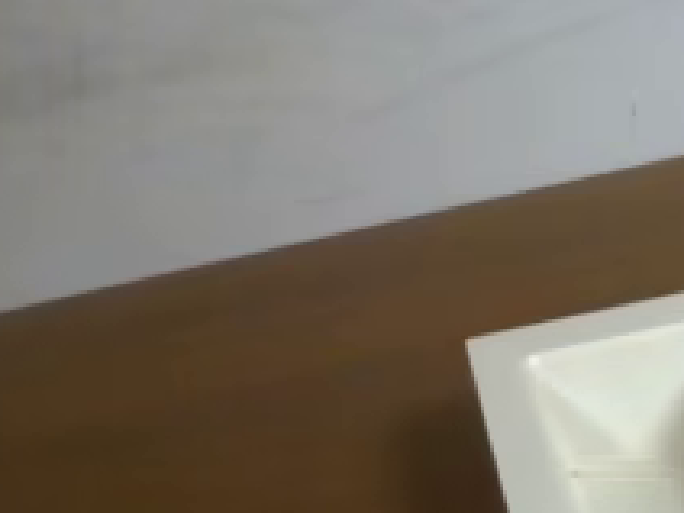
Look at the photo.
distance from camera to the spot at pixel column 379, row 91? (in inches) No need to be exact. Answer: 23in.
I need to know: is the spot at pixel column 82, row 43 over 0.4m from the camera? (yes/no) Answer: Yes.
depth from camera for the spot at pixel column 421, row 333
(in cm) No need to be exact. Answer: 50cm.
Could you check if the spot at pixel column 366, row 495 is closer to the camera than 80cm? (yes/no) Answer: Yes.
